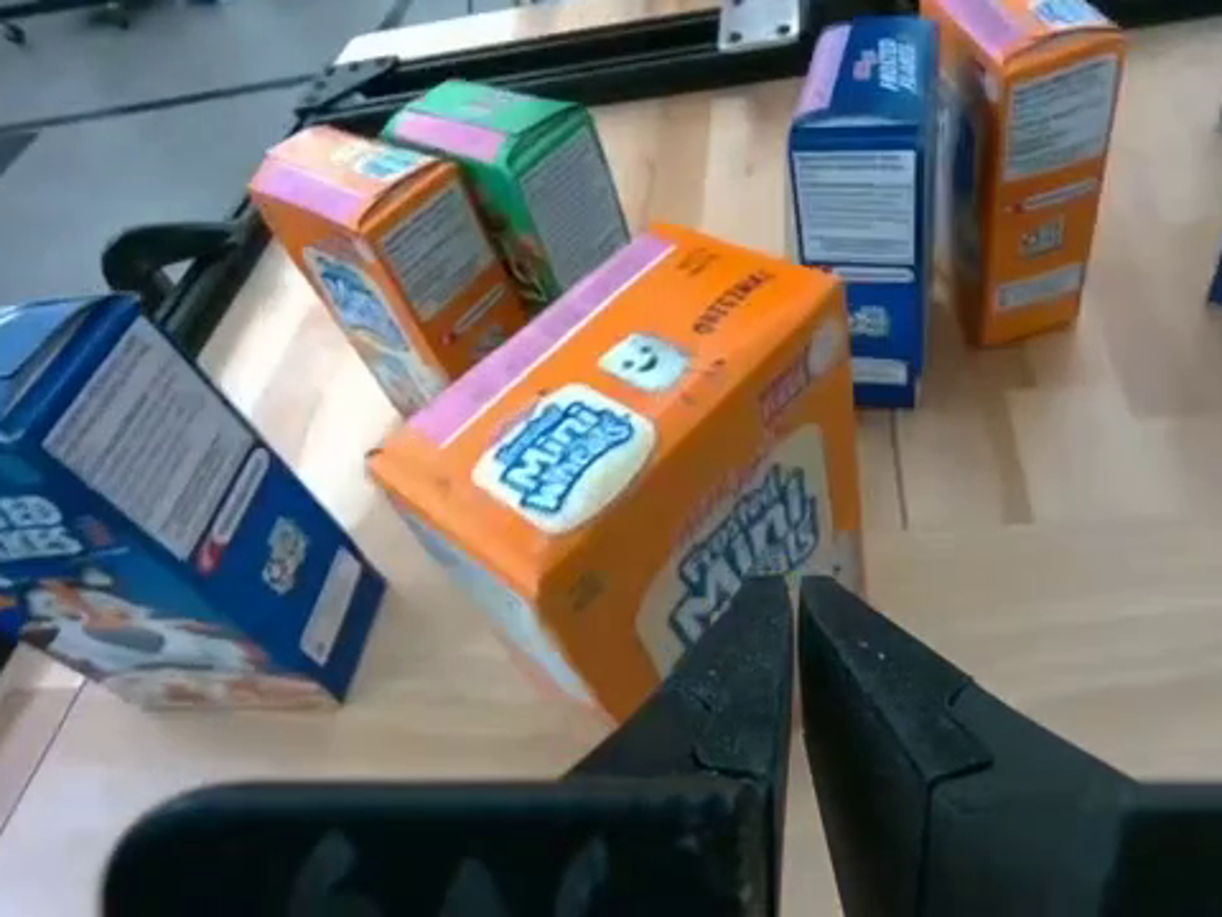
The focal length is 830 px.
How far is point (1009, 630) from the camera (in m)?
0.219
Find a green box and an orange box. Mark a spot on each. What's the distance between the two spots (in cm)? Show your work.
Green box: pixel (520, 141), depth ≈ 27.0 cm
Orange box: pixel (362, 202), depth ≈ 26.2 cm
Gap across the image ≈ 5.3 cm
Depth gap = 27.0 - 26.2 = 0.8 cm
Total distance = √(gap across the image² + depth gap²) = √(5.3² + 0.8²) = 5.4 cm
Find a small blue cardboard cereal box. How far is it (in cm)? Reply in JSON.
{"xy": [108, 520], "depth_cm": 16.7}
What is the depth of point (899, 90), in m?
0.246
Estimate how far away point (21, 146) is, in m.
2.789
